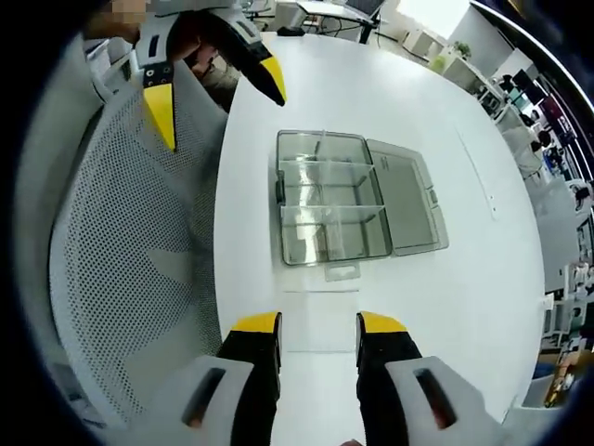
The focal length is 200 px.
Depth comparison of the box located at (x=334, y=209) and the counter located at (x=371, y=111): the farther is the counter.
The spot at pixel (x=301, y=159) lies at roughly 26.5cm from the camera.
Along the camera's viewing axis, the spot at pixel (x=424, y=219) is 25.6cm out.
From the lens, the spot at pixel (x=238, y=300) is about 19.8cm away.
